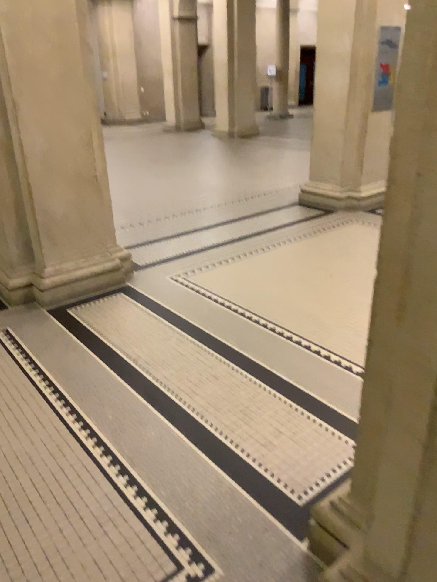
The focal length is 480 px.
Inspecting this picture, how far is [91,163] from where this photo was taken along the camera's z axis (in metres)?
3.81

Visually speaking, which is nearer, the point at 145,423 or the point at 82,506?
the point at 82,506

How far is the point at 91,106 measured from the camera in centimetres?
373

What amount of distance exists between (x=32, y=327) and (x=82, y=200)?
1.07m

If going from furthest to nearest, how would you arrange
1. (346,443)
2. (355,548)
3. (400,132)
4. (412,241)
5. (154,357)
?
(154,357), (346,443), (355,548), (400,132), (412,241)

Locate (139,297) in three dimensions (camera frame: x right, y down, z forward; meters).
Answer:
(-0.64, 0.11, 3.88)

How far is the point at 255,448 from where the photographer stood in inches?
90.3

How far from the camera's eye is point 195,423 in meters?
2.47

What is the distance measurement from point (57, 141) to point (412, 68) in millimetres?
3027

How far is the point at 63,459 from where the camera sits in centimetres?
226

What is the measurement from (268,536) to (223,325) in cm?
173

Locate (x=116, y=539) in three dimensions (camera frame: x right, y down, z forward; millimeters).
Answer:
(-393, 986, 1862)

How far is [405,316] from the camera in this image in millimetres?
1093

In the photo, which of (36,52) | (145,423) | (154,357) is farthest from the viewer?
(36,52)

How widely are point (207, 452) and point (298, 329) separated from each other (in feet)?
4.32

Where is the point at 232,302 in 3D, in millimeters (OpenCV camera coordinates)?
(114, 139, 3756)

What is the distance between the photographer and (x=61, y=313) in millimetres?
3672

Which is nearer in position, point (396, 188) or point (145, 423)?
point (396, 188)

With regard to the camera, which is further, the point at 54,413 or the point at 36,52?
the point at 36,52

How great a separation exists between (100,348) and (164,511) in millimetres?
1427

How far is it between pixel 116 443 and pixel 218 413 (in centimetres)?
54

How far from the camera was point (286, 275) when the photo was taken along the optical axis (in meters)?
4.22

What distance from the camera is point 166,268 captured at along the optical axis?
4.45 m
